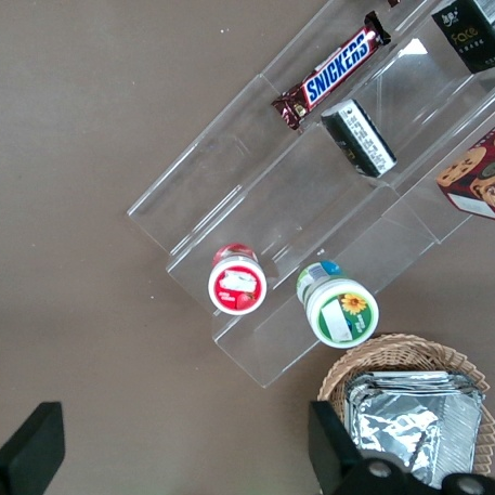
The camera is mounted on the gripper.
What advance is still needed to bring the fingertips level with the small dark boxes at pixel column 482, row 33?
[A] 23.9 cm
[B] 13.3 cm
[C] 76.7 cm
[D] 42.8 cm
A
Project the fingertip-to-green gum at pixel column 338, row 310 vector onto the approach axis: how long is it?
[A] 30.6 cm
[B] 17.6 cm
B
How much left-right adjustment before the fingers are lined up with the green gum at pixel column 338, row 310?
[A] 10.7 cm to the left
[B] 10.7 cm to the right
B
How much should the claw move across and up or down to aim at the small dark boxes at pixel column 482, row 33?
[A] 24.3 cm to the left, then 22.4 cm up
[B] 24.3 cm to the right, then 22.4 cm up
[C] 24.3 cm to the right, then 22.4 cm down
[D] 24.3 cm to the left, then 22.4 cm down
B
